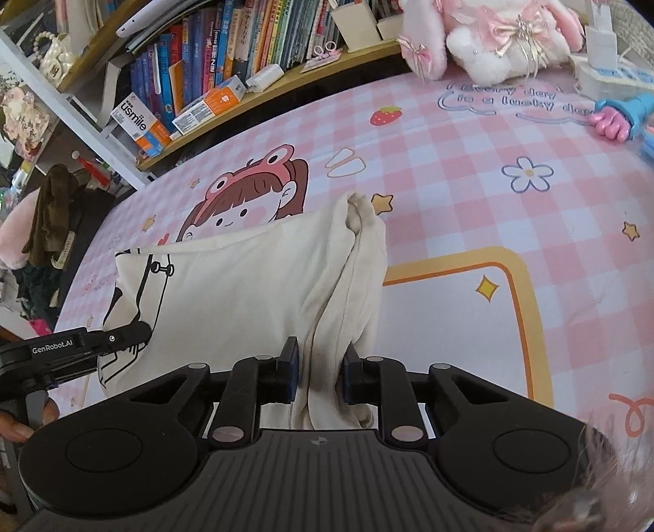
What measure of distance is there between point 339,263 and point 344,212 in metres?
0.030

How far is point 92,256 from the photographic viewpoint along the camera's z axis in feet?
1.853

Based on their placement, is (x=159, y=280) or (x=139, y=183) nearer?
(x=159, y=280)

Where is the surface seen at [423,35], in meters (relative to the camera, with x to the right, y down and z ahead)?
(0.118, -0.261, 0.247)

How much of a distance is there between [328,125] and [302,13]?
225mm

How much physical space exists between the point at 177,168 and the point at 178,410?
0.585 m

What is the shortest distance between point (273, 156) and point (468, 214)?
9.93 inches

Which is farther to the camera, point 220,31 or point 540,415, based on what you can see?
point 220,31

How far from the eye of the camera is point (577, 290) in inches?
5.12

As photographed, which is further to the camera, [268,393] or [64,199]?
[64,199]

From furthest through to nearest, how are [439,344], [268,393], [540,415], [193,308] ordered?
[193,308] → [439,344] → [268,393] → [540,415]

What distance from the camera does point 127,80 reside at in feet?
1.474

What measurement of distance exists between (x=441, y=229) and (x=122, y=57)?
2.131ft

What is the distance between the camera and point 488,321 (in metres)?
0.152

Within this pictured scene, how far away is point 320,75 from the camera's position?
384 mm

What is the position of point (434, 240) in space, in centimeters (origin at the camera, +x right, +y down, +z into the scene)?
(8.0, -2.2, 19.6)

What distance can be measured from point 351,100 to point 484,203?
0.251 meters

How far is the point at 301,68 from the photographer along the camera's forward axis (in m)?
0.413

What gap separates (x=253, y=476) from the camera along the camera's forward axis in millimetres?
44

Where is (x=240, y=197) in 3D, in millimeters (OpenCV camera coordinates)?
(-90, -88, 345)

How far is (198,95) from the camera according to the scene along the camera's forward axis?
19.23 inches

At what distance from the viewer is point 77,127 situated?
17.46 inches

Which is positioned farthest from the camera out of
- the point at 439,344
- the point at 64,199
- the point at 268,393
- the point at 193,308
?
the point at 64,199
